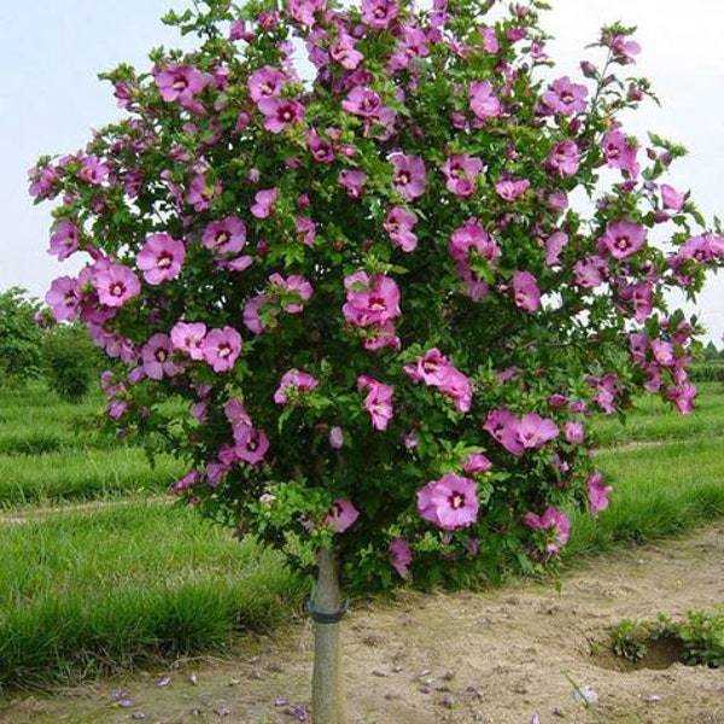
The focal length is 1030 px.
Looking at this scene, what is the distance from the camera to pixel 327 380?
2723 mm

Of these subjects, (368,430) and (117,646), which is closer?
(368,430)

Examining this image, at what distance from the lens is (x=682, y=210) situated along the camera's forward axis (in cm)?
302

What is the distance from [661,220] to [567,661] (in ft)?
7.58

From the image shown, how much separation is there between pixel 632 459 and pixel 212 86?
8.42 meters

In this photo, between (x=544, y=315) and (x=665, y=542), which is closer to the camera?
(x=544, y=315)

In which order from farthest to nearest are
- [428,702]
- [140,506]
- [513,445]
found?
[140,506] > [428,702] > [513,445]

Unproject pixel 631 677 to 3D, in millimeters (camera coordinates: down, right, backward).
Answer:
(1325, 1132, -4312)

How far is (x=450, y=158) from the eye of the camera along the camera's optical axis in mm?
2793

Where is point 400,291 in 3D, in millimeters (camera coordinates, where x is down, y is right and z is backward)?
(-201, 108, -2922)

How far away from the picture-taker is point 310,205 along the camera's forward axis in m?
2.72

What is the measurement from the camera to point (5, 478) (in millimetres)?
8258

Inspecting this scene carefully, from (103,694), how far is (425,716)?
1253mm

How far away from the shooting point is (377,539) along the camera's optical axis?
314 centimetres

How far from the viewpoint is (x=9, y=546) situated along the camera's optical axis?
5.48m

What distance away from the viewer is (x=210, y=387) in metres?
2.75

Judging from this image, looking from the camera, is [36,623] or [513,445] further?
[36,623]

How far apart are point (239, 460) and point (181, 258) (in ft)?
1.99

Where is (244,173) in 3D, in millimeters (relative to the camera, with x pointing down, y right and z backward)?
(-501, -312, -2727)

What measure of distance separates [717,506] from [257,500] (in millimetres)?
5776

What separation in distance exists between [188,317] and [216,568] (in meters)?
2.61

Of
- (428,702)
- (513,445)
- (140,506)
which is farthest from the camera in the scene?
(140,506)

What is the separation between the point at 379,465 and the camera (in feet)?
9.64
